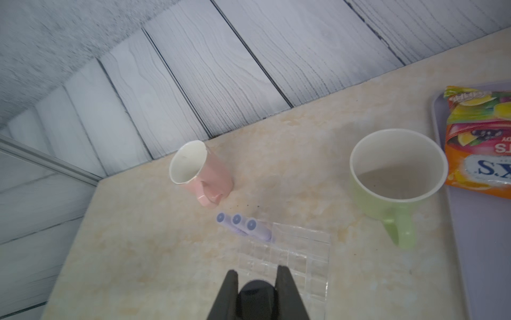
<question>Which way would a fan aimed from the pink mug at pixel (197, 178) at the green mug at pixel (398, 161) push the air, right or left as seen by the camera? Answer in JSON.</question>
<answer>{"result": "right"}</answer>
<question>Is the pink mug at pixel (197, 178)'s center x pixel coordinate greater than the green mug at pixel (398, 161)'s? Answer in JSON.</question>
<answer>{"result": "no"}</answer>
